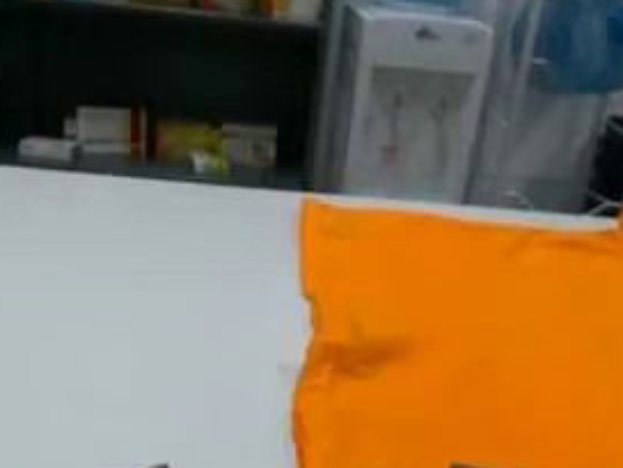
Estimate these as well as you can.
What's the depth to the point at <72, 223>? 2.1 feet
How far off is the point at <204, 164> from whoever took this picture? 6.2 feet
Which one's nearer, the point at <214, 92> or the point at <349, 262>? the point at <349, 262>
